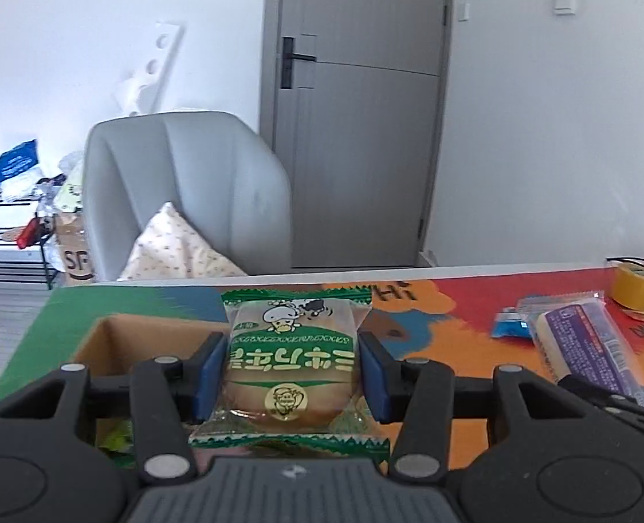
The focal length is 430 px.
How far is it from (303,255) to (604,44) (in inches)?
63.95

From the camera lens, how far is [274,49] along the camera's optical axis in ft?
5.464

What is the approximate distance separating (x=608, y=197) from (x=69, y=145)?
2083 millimetres

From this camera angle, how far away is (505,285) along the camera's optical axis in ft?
1.888

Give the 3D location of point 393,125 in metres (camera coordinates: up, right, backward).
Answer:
(0.635, 0.343, -1.917)

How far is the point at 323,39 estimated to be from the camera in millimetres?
1684

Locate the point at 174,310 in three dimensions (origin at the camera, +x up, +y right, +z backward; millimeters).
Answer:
(-56, -165, -461)

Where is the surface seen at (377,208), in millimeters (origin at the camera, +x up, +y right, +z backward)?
(259, 274, -2090)

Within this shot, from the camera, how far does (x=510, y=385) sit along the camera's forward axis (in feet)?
0.295

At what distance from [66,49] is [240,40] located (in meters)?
0.795

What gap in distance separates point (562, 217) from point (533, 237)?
168mm

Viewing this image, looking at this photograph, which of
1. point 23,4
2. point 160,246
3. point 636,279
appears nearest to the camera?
point 636,279

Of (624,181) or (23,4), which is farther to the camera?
(23,4)

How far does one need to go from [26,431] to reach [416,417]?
0.242ft

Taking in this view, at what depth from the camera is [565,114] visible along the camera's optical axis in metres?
1.119

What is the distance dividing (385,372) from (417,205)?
209.3cm

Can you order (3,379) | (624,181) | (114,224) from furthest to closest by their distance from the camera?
(624,181) > (114,224) > (3,379)

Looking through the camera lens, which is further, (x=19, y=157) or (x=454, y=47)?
(x=454, y=47)

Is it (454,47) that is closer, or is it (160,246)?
(160,246)

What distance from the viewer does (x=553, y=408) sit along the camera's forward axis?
82 millimetres

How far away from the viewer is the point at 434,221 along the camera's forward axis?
2.088m

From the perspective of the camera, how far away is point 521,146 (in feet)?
4.481

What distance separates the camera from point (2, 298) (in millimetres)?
1590
